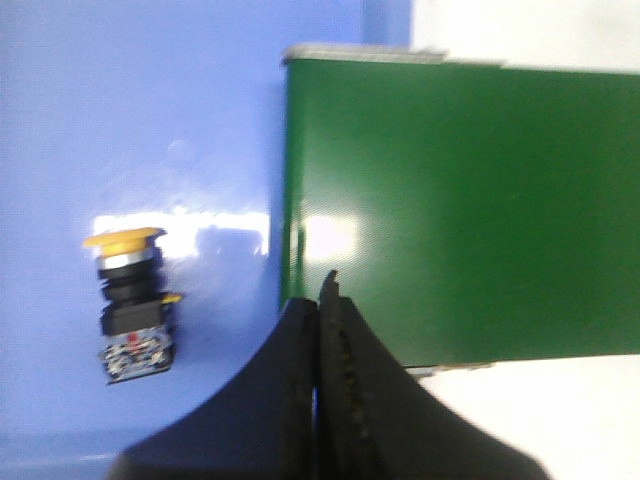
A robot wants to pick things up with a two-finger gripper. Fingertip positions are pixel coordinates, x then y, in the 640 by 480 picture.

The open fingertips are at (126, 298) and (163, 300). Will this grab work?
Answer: No

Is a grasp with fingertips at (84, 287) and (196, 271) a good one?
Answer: Yes

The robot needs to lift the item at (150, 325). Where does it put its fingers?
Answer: [[86, 309], [200, 290]]

